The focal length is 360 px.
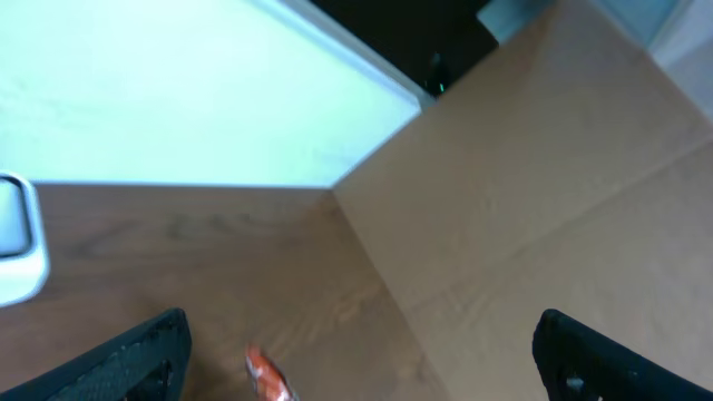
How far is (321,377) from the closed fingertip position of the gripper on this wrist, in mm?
622

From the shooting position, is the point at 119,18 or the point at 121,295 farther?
the point at 121,295

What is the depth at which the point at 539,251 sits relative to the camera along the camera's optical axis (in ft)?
2.670

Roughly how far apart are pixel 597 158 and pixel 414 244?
458mm

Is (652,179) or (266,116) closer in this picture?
(266,116)

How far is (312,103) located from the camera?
2.136 feet

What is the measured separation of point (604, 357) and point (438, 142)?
2.858 ft

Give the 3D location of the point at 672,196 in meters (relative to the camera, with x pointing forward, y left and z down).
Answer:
(0.691, -0.604, -0.009)

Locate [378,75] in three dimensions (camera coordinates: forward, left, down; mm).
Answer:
(679, -35, -236)

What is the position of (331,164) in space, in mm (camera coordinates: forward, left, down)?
(939, 72, -95)

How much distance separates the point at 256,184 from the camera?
814 millimetres

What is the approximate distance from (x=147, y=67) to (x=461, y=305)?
0.824 m

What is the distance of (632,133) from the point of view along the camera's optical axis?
713 mm

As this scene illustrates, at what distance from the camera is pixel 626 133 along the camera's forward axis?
71.7 centimetres

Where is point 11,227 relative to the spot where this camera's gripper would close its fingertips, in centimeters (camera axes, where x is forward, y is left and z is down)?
(25.9, 34.2, -0.7)

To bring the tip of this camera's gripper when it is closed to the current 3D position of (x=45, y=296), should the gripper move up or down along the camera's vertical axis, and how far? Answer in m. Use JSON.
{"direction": "down", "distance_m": 0.074}

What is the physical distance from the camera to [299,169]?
0.862 m

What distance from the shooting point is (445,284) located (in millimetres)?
931

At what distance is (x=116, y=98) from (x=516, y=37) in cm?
78.0

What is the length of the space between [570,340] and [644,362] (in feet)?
0.051

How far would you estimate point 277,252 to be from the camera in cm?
75.0

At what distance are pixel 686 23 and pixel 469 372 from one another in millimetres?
1548

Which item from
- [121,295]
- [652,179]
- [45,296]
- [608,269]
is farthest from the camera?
[608,269]

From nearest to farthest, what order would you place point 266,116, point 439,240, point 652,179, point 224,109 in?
point 224,109
point 266,116
point 652,179
point 439,240

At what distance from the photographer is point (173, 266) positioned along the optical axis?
0.546 meters

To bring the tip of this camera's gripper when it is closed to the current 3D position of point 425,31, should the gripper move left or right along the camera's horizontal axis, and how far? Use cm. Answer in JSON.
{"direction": "right", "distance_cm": 13.6}

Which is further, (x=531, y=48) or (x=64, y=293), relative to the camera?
(x=531, y=48)
